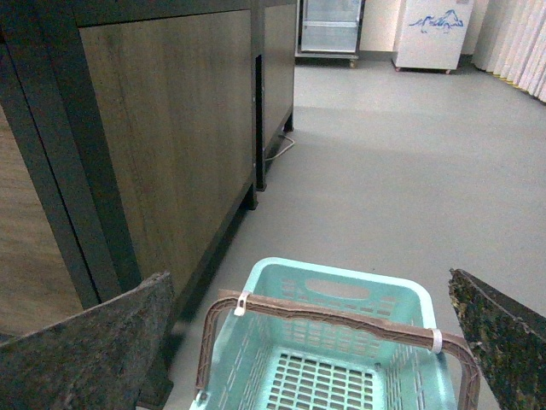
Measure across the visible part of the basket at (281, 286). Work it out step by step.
Physical size ≈ 25.7 cm
Edge pixels: (202, 333), (449, 333)
Size in the image = 449 - 202 = 247 px
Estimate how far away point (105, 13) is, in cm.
32.5
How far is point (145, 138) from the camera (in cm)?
42.2
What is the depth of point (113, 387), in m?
0.07
